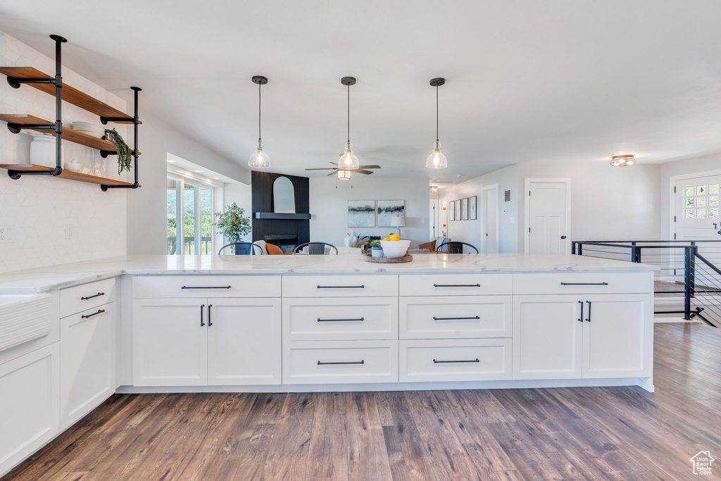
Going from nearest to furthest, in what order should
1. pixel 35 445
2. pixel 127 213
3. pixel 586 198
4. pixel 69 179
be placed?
pixel 35 445
pixel 69 179
pixel 127 213
pixel 586 198

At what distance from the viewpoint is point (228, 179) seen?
626 cm

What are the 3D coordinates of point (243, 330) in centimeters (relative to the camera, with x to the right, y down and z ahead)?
(-71, 55, 218)

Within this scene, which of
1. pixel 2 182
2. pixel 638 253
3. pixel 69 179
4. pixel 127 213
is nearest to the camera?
pixel 2 182

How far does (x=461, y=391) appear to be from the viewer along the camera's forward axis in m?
2.32

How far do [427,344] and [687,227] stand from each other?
22.3 feet

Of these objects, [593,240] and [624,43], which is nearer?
[624,43]

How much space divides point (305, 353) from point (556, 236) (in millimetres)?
6102

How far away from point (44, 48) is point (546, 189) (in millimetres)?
7074

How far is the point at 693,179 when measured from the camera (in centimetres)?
614

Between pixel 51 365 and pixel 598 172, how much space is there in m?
8.01

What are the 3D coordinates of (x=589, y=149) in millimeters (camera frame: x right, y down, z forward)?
(3461, -1372, 5375)

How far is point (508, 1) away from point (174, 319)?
2567 mm

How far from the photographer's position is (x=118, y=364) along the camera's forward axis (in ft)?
7.10

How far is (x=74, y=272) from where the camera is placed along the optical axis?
2006mm

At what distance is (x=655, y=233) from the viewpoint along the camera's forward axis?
22.5 ft

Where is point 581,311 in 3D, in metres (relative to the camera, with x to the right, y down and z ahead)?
(1.40, 0.45, 2.25)

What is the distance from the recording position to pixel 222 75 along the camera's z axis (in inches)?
106

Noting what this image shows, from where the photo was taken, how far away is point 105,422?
6.35 ft

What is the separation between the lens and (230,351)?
2180 millimetres

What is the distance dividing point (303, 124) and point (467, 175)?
5383 millimetres

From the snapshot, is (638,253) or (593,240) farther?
(593,240)

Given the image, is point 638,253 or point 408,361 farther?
point 638,253
